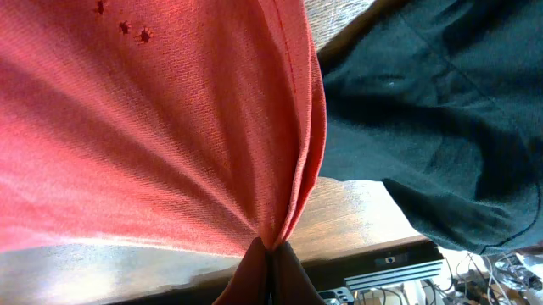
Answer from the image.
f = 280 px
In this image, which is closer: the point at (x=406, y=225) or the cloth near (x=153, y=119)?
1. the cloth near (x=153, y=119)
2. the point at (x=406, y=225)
1
